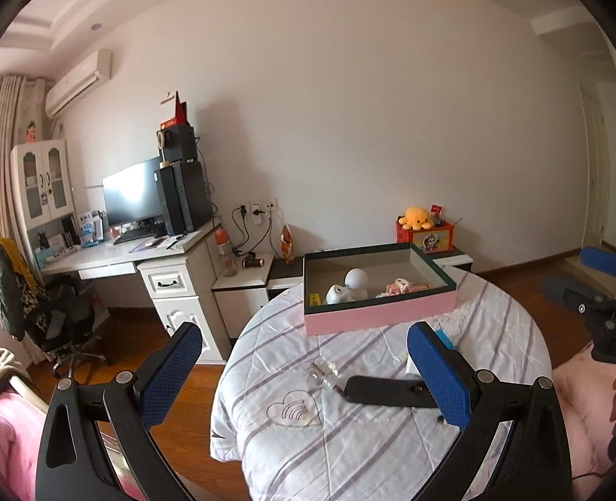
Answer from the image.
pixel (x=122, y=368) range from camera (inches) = 45.0
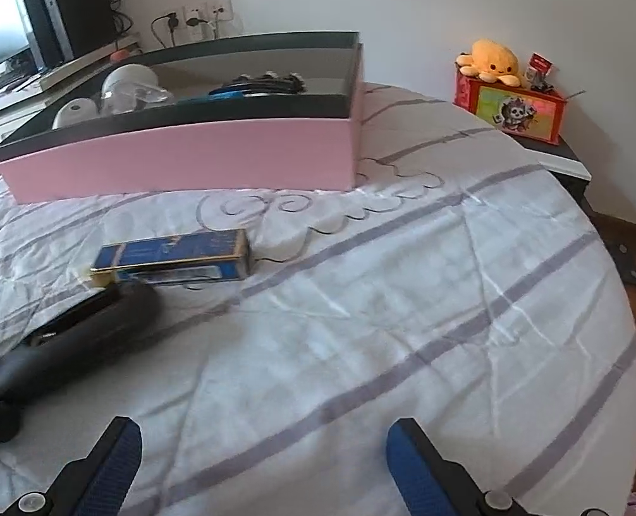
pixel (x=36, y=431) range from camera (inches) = 4.4
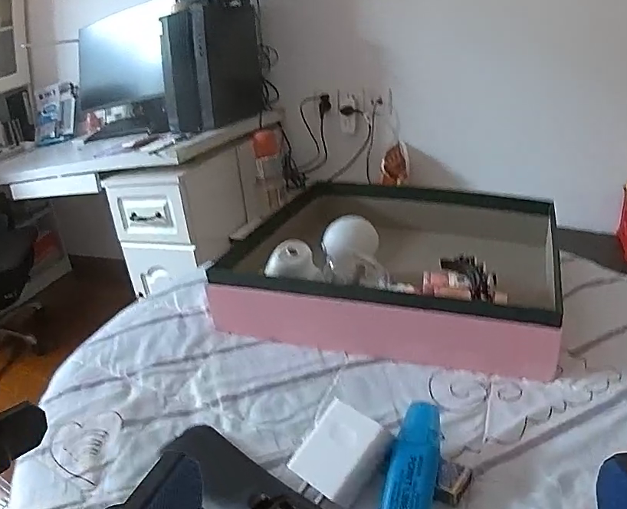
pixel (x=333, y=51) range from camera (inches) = 54.2
